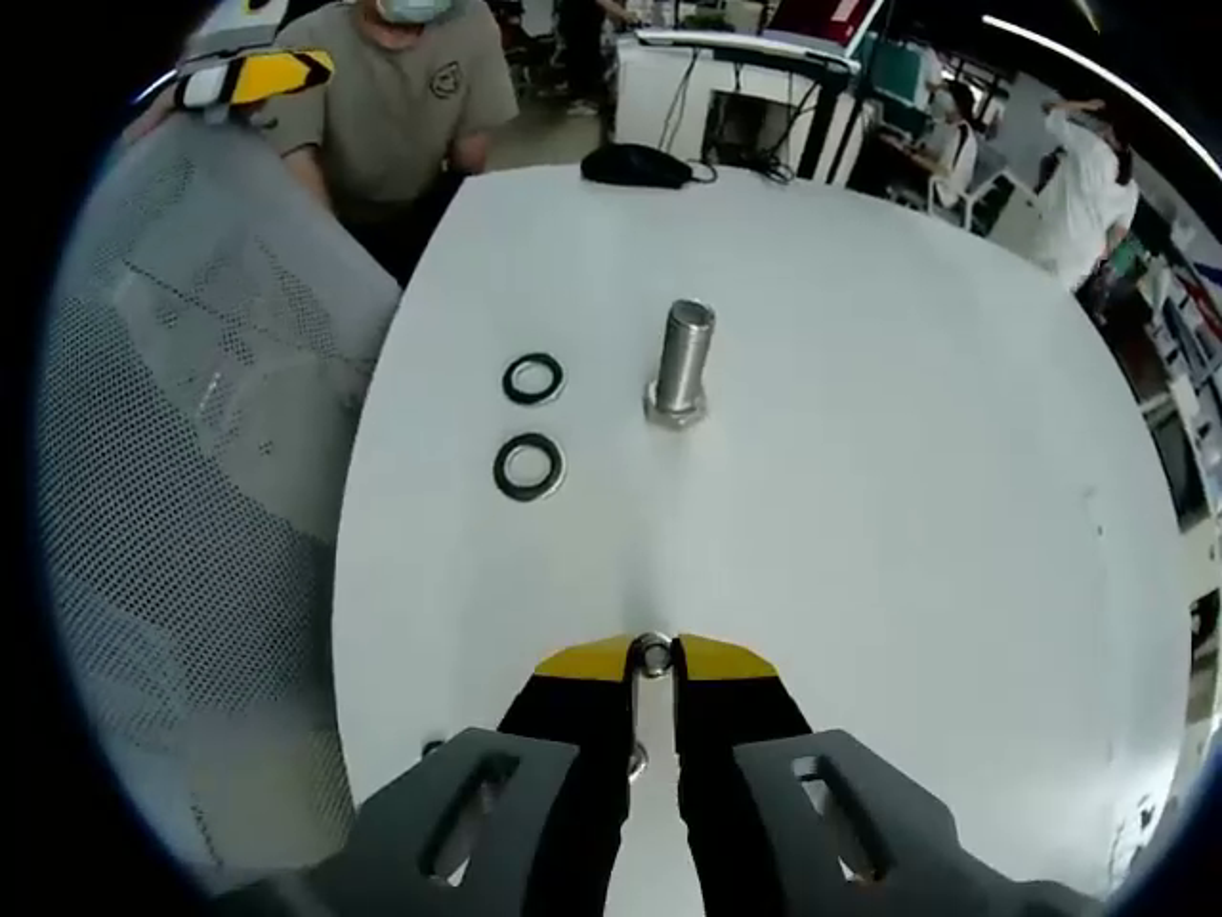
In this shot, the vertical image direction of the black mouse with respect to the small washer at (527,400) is up.
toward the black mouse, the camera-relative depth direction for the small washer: farther
